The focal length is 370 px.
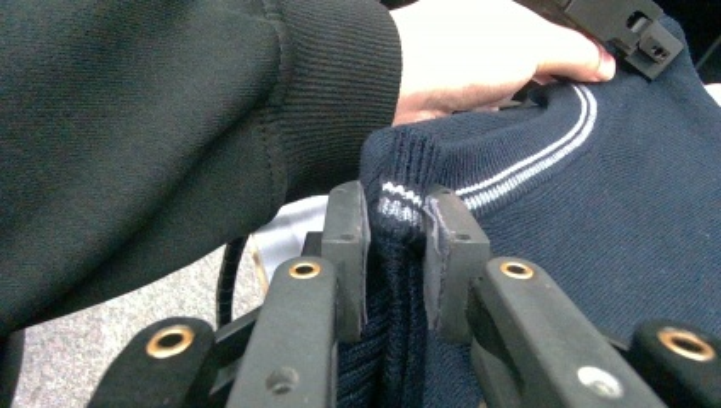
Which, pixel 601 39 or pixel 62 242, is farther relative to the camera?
pixel 601 39

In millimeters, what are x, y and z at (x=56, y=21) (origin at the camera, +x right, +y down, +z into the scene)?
(-73, -44, 88)

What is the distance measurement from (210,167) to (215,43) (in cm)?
3.8

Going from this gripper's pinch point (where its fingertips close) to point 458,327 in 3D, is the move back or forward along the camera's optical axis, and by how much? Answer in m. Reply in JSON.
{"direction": "back", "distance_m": 0.029}

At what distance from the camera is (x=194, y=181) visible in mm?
119

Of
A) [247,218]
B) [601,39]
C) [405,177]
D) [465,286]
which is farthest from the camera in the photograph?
[601,39]

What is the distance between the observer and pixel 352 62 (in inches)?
5.31

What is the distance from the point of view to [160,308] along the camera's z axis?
907mm

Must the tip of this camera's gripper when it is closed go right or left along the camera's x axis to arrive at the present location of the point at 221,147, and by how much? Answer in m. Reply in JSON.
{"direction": "left", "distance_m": 0.054}

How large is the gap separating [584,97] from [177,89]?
21.1 cm

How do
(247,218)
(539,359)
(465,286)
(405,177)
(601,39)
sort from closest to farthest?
(539,359)
(465,286)
(405,177)
(247,218)
(601,39)

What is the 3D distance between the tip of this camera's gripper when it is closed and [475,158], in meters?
0.06

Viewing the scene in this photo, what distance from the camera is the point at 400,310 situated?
0.313 ft

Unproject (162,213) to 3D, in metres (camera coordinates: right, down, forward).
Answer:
(-0.062, 0.003, 0.116)

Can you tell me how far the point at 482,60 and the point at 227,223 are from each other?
12.9 cm

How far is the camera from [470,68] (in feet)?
0.54

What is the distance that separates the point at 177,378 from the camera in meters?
0.05

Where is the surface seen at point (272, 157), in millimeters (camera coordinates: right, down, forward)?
(-31, -16, 130)

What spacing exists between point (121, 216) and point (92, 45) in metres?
0.04

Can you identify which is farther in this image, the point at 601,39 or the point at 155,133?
the point at 601,39

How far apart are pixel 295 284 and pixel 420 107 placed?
0.395 ft

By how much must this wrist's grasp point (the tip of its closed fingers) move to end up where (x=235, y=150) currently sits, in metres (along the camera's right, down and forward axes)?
(-0.050, -0.024, 0.011)

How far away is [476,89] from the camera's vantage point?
16.9cm

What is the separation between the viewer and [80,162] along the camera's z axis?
0.10 meters

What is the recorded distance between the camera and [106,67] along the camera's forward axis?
0.320 ft

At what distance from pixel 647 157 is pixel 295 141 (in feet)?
0.69

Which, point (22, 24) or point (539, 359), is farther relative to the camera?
point (22, 24)
